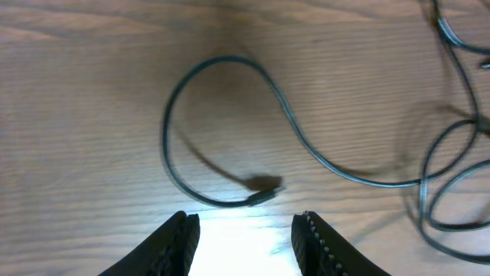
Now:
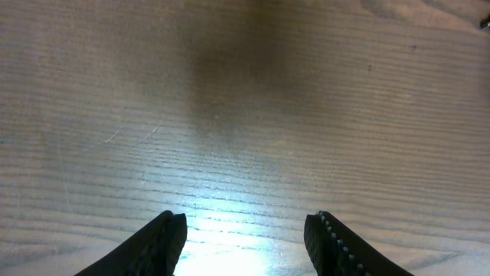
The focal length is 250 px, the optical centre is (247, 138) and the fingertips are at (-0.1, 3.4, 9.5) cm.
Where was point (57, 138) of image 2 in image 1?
[30, 177]
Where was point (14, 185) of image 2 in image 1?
out of view
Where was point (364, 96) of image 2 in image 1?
[285, 89]
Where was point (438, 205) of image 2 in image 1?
[377, 168]
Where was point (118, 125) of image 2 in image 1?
[81, 156]
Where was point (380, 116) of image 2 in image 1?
[302, 103]
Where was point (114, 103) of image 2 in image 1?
[75, 138]
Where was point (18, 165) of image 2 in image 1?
[1, 207]
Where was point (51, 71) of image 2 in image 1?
[18, 124]
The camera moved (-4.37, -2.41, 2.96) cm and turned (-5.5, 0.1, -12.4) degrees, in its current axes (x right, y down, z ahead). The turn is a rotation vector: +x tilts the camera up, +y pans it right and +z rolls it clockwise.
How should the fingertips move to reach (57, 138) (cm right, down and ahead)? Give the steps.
Match in image 1: (30, 177)
Lens distortion: small
Corrected for the turn = (30, 177) rotated by (5.5, -0.1, 12.4) degrees = (29, 106)
Parallax in y = 106 - 138 = -32 px
Pixels from centre = 106 - 138 = -32 px
Depth = (focal length × move down - pixels from centre × move ahead) / parallax = (250 × (-2.41) - (-32) × 2.96) / (-32) = (-602.5 - (-94.72)) / (-32) = -507.78 / (-32) = 15.9 cm
Right of the camera ≈ -12.3 cm
Down from the camera ≈ 0.0 cm
From the fingertips = (right, down, depth) - fingertips = (-12.3, 0.0, 15.9) - (-0.1, 3.4, 9.5) = (-12.2, -3.4, 6.4) cm
Between the fingers? no
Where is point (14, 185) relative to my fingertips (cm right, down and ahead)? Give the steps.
Match in image 1: out of view, so can't triangulate
Depth ≈ 16.1 cm
Right of the camera ≈ -15.2 cm
Down from the camera ≈ 3.1 cm
From the fingertips = (right, down, depth) - fingertips = (-15.2, 3.1, 16.1) - (-0.1, 3.4, 9.5) = (-15.1, -0.3, 6.6) cm
Between the fingers? no
